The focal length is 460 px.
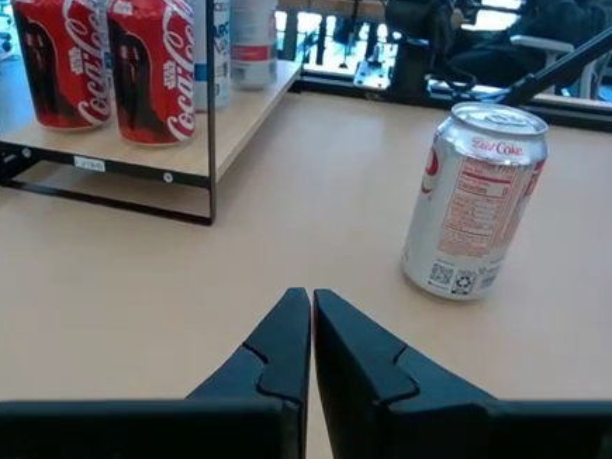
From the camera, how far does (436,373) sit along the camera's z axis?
2.64 inches

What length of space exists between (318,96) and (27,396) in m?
0.59

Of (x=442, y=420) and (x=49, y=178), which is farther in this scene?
(x=49, y=178)

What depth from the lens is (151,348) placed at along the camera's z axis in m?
0.26

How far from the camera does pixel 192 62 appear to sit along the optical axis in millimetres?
360

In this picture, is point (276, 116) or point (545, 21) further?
point (545, 21)

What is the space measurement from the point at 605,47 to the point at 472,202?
1.729 ft

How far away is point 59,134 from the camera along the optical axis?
15.06 inches

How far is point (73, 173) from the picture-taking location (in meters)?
0.42

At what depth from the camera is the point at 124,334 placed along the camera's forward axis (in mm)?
267

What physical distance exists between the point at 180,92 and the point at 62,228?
0.478ft

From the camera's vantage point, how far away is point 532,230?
43.1cm

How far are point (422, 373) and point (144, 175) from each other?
1.097 ft

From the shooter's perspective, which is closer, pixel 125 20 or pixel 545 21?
pixel 125 20

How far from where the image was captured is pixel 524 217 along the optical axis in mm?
451

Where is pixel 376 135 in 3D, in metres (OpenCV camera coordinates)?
(0.088, -0.120, 0.592)

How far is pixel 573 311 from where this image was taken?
339mm

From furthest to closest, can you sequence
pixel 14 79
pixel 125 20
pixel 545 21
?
pixel 14 79, pixel 545 21, pixel 125 20

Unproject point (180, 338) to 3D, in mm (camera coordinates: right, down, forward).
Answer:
(-77, 66, 271)

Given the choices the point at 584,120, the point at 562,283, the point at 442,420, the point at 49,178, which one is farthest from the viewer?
the point at 584,120

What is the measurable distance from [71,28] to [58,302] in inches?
8.53

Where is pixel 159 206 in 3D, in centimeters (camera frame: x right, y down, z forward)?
(-13.0, -2.0, 39.2)

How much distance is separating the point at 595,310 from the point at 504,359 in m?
0.10
